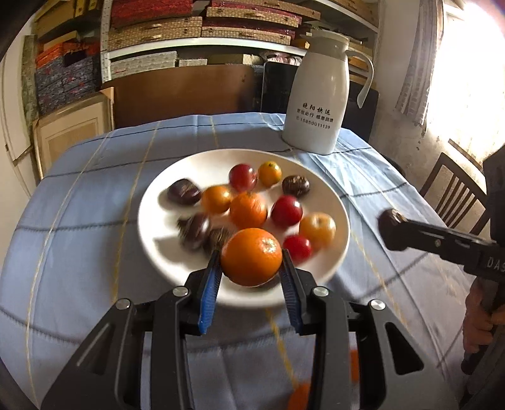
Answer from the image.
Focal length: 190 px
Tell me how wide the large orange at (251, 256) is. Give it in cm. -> 3.2 centimeters.
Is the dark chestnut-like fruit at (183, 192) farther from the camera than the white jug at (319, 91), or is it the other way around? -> The white jug.
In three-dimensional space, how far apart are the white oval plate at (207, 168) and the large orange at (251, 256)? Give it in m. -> 0.228 meters.
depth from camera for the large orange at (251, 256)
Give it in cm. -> 9.7 centimeters.
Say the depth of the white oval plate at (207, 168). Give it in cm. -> 29.8 centimeters.
